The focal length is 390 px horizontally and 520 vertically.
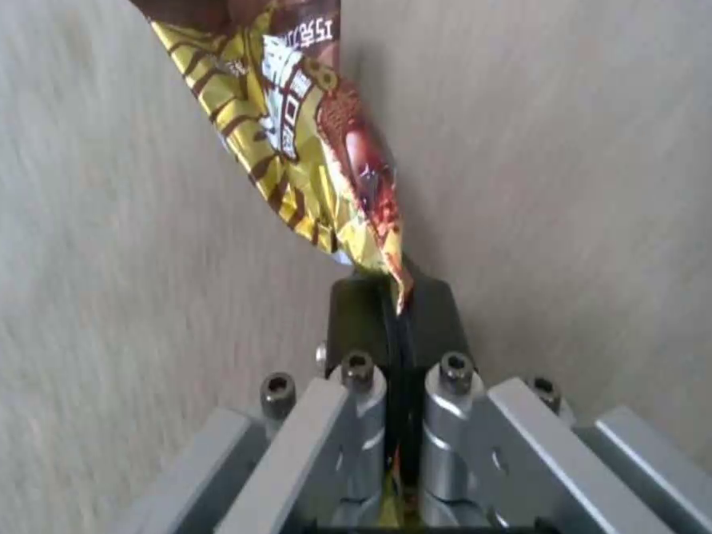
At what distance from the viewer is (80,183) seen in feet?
0.506

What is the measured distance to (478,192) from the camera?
16.2 centimetres

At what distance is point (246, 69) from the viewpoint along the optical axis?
0.126 m

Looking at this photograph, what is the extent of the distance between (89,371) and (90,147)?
0.067m

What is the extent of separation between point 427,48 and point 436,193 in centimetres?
4.5

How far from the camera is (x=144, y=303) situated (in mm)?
149

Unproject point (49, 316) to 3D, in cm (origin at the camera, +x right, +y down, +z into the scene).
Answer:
(-12.0, 1.4, 14.8)

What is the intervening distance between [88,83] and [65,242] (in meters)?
0.050

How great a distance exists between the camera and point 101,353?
0.484ft

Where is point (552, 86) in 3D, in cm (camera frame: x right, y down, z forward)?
(8.2, -5.6, 16.3)

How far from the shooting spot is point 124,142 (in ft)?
0.508

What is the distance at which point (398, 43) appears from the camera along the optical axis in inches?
6.29

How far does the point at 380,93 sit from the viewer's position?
15.9 cm

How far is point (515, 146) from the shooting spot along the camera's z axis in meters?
0.164

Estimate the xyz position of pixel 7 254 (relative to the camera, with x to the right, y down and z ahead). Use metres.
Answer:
(-0.138, -0.004, 0.151)

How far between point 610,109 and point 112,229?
0.208m

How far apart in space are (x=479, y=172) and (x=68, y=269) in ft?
0.550

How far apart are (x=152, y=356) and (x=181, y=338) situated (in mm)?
12
